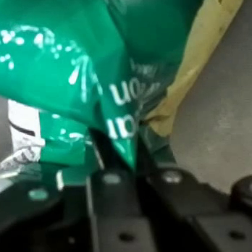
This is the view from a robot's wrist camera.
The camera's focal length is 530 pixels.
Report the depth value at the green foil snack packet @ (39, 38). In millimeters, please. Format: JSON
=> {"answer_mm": 129}
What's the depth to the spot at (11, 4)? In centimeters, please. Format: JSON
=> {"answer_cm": 13.2}
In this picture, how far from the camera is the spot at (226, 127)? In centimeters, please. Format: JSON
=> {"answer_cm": 24.2}
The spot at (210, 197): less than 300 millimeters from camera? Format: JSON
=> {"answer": true}
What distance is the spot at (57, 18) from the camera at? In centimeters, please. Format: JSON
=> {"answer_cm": 12.9}
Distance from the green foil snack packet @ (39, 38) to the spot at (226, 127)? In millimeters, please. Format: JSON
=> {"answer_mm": 131}
